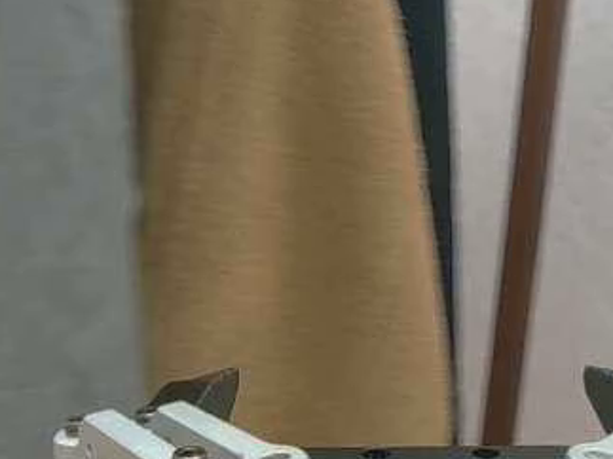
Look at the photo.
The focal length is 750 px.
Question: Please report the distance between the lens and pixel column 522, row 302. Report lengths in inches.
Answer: approximately 35.9 in

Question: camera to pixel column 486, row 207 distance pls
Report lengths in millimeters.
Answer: approximately 1708 mm

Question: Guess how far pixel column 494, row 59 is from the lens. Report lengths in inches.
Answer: approximately 66.2 in

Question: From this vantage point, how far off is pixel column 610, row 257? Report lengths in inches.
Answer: approximately 62.6 in

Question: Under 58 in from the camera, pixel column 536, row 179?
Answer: yes

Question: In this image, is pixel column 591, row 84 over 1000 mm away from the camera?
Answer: yes

